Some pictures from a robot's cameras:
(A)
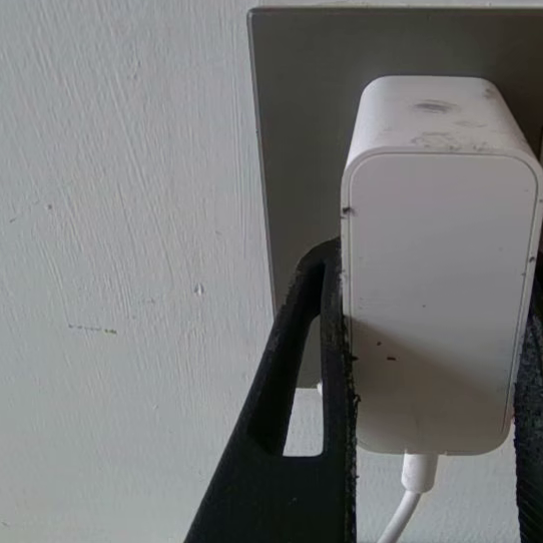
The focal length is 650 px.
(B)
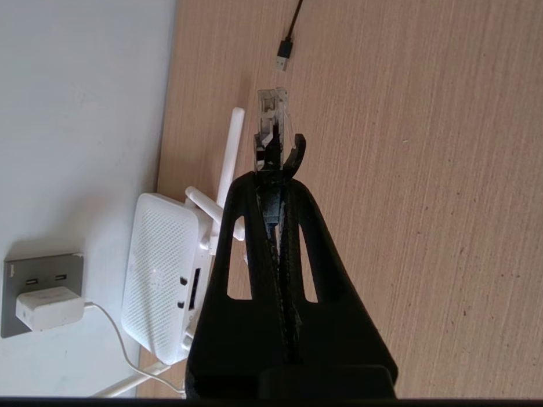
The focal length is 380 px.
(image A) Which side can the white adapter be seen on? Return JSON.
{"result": "right"}

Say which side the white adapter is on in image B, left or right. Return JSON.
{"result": "left"}

